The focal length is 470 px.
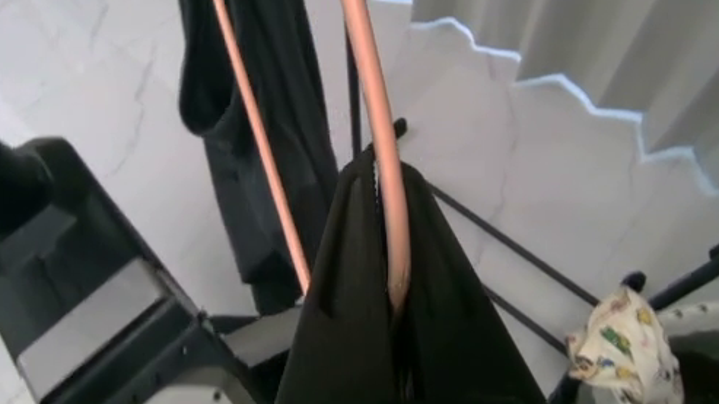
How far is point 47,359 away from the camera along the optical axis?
15.95 inches

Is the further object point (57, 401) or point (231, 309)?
point (231, 309)

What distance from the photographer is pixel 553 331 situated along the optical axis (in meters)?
1.102

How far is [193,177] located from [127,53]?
60.3 cm

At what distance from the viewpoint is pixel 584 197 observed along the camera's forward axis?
127.8cm

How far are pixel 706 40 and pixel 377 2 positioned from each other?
987mm

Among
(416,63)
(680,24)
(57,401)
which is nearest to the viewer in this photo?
(57,401)

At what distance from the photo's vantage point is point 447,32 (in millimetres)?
1590

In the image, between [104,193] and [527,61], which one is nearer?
[104,193]

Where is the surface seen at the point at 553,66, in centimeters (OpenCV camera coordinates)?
(57.9, -40.7, 141.8)

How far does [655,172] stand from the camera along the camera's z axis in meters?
1.309

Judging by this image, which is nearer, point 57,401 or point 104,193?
point 57,401

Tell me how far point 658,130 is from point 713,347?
0.656 meters

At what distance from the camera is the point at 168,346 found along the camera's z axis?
1.391 ft

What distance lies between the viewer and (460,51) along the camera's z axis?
1.549 meters

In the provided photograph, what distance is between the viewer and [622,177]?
1.305 metres

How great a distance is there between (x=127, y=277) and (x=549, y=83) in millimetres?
1378

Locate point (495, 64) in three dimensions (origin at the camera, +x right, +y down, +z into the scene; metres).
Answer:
(0.433, -0.440, 1.514)

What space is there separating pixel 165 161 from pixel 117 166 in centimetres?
14.4

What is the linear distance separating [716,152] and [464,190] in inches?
25.54

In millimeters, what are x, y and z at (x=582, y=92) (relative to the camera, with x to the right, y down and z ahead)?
(669, -329, 1428)

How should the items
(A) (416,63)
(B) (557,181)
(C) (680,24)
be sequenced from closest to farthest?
1. (C) (680,24)
2. (B) (557,181)
3. (A) (416,63)

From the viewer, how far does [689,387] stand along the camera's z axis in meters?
0.950
